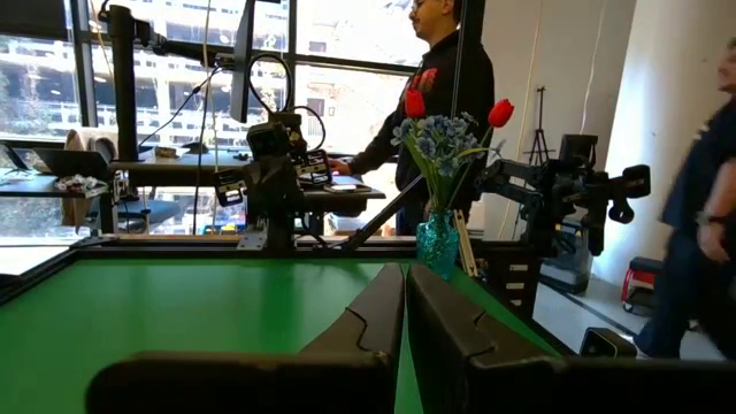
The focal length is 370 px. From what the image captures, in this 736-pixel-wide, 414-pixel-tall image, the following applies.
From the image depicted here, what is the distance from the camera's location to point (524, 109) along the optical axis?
11.453 feet

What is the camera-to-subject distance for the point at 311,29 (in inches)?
134.02

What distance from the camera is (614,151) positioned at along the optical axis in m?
3.183

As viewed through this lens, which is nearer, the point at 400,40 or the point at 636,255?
the point at 636,255

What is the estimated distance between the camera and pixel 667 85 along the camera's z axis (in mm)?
2753

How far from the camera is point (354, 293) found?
2.018 ft

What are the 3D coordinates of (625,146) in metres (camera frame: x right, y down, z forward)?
(2.124, -0.541, 3.089)

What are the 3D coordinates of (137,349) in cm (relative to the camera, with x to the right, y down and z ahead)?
(-27.0, 15.9, 42.5)

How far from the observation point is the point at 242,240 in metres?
0.785

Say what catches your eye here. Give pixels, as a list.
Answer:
- teal glass vase (437, 244)

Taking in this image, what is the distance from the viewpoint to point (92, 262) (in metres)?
0.658

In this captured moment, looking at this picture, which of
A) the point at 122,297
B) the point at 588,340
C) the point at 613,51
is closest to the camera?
the point at 588,340

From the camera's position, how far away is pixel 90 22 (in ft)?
9.678

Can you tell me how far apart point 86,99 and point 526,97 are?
3820 millimetres

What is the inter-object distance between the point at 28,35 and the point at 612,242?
201.76 inches

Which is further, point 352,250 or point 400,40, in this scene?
point 400,40

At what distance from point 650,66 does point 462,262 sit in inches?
124.13

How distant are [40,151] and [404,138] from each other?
2.202 meters
